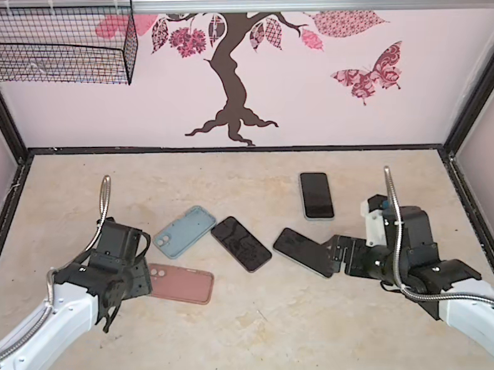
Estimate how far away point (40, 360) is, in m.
0.508
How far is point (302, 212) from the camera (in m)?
1.100
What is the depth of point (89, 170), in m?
1.199
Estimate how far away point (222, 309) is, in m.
0.950
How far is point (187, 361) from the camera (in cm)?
87.7
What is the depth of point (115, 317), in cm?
75.5
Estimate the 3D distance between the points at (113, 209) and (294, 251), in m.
0.445
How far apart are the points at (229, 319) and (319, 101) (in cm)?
61.4
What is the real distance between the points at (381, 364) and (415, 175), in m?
0.528
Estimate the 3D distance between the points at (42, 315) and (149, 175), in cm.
68.5
